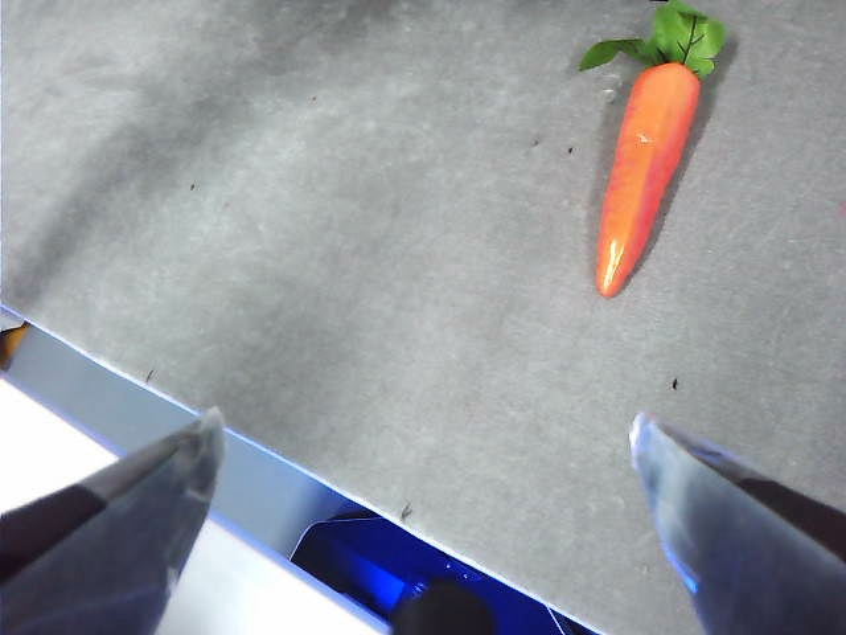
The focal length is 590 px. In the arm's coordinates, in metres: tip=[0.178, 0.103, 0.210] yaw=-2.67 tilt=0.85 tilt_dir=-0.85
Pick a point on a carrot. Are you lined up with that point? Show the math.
Carrot: at (682, 46)
Where the gripper would land if lowered vertically: (537, 529)
Offset right in the image ≈ 0.108 m
Offset up in the image ≈ 0.263 m
Image right, in the arm's axes = (cos(yaw), sin(yaw)) = (cos(-2.67), sin(-2.67)) = (-0.891, -0.454)
Image up, in the arm's axes = (-sin(yaw), cos(yaw)) = (0.454, -0.891)
Move = offset right × image right + offset up × image up = 0.108 × (-0.891, -0.454) + 0.263 × (0.454, -0.891) = (0.023, -0.283) m
Target = tip + move = (0.178, 0.103) + (0.023, -0.283) = (0.201, -0.180) m
Length of the move = √(0.023² + (-0.283)²) = 0.284 m
Lined up (within 0.02 m)? 0.284 ≥ 0.02, so no
